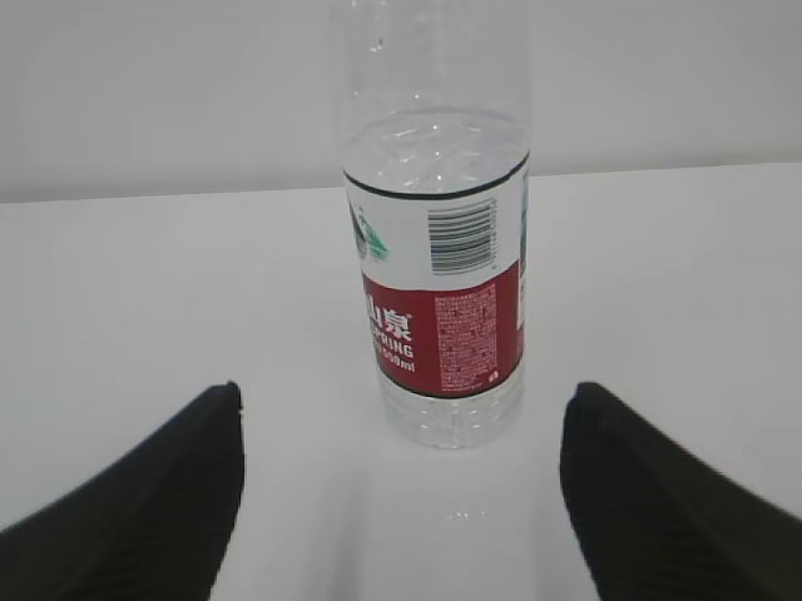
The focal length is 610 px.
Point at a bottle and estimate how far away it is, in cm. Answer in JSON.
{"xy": [432, 107], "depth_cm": 18.1}
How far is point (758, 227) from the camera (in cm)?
36.9
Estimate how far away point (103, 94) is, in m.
0.440
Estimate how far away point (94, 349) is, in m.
0.338
